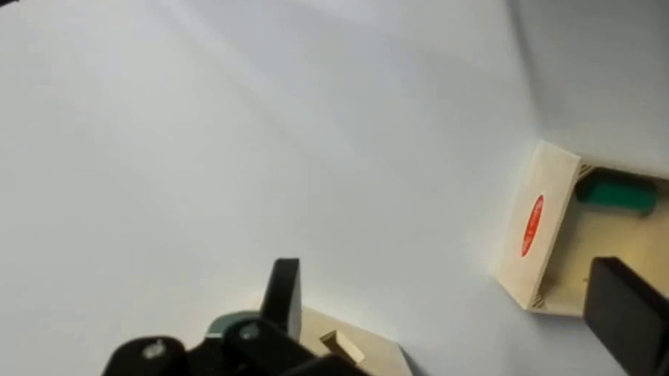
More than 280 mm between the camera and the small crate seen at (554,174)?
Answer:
Yep.
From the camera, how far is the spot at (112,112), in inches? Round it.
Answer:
15 in.
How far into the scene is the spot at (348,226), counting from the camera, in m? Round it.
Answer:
0.44 m.
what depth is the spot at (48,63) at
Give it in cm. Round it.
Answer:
37 cm.
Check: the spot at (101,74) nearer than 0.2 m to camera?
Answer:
Nope.
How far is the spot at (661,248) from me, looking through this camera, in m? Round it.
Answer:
0.46 m.
